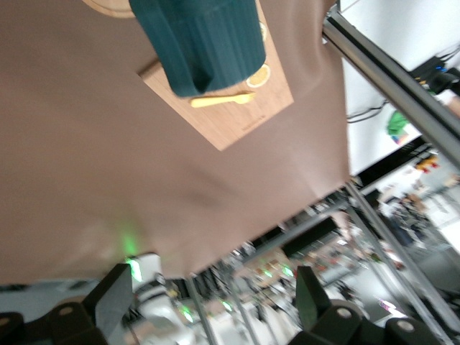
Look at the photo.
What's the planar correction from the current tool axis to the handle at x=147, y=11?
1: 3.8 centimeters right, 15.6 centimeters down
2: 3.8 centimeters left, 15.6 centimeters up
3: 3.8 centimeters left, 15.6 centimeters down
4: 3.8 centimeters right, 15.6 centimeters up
2
